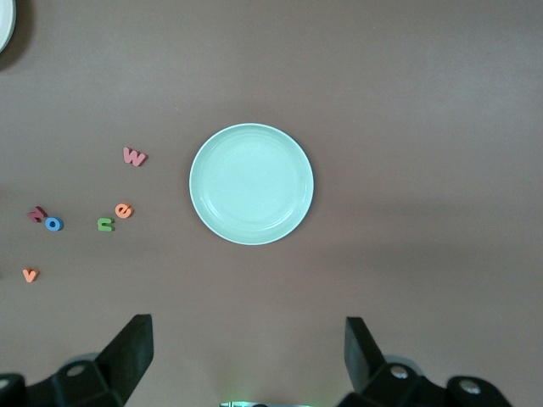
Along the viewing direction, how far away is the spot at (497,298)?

0.594 m.

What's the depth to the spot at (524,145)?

0.530 m.

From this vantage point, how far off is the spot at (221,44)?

0.500 m.

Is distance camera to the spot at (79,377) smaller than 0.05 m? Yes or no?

No.

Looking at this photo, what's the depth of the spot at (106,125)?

0.531 m.

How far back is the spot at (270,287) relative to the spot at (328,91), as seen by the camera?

0.082 m.

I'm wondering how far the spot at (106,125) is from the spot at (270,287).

0.392 m.

